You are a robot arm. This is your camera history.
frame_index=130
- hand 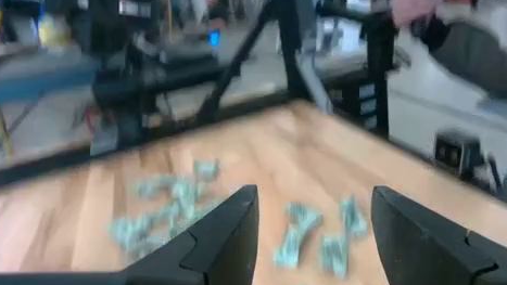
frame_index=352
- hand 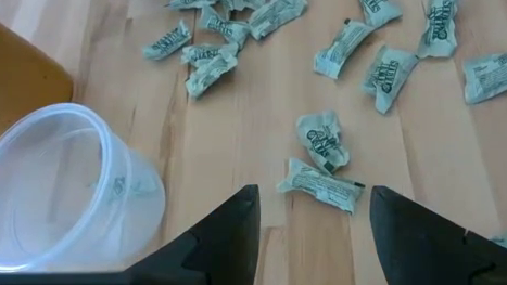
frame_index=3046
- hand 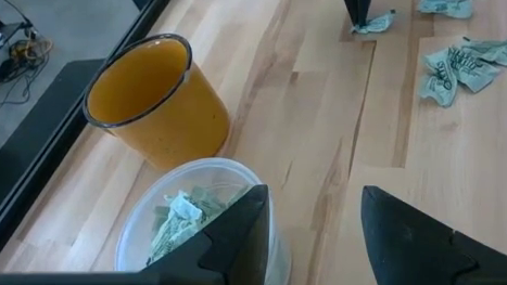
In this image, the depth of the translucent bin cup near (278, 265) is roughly 9.5 inches.
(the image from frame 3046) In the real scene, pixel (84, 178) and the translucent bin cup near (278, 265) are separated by 11.1 inches, point to point.
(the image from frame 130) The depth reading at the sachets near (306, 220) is 14.9 inches.
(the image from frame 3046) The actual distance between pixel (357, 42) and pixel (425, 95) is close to 4.3 inches.
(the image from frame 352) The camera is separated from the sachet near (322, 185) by 9.3 inches.
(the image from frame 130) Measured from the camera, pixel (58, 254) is 16.0 inches away.
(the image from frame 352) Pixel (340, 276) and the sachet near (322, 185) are 2.3 inches apart.
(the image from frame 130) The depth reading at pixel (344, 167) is 18.2 inches.
